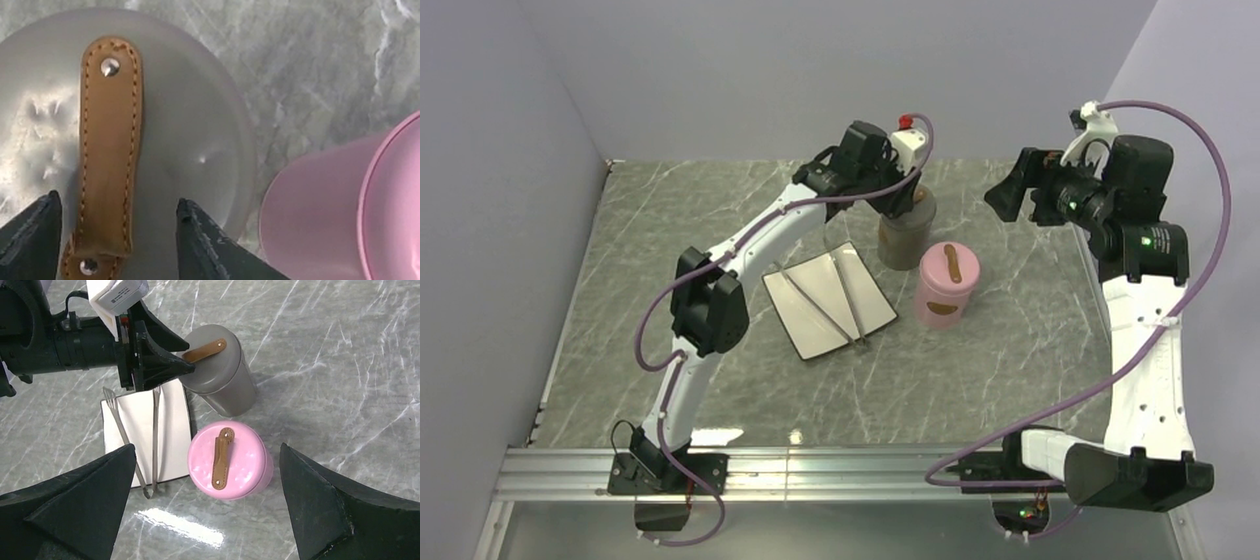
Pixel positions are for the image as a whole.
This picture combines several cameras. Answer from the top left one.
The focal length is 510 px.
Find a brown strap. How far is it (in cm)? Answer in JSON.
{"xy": [108, 152], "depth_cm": 15.4}
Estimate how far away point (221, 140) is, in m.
0.168
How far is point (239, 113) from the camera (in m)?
0.170
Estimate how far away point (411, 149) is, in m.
0.186
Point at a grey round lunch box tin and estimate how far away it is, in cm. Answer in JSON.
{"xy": [22, 134], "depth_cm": 16.4}
